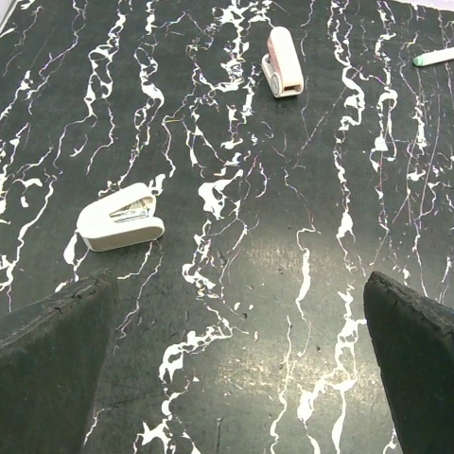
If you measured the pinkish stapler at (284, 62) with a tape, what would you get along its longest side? Around 2.6 inches.
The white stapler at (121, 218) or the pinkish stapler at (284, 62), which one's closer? The white stapler.
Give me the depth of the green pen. Around 19.7 inches.
